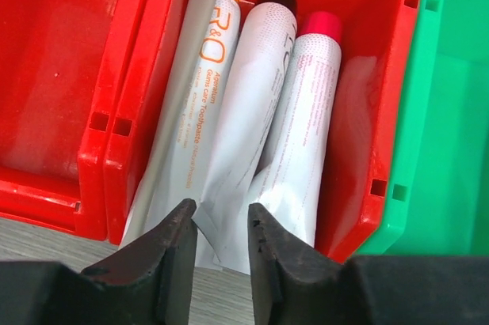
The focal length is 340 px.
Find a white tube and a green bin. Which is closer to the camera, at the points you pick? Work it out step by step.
White tube: pixel (269, 28), depth ≈ 18.2 cm
Green bin: pixel (475, 200), depth ≈ 23.5 cm
Depths: 18.2 < 23.5
Closer to the camera: white tube
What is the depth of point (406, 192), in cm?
14.9
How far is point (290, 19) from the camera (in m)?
0.19
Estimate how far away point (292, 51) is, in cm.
19.9
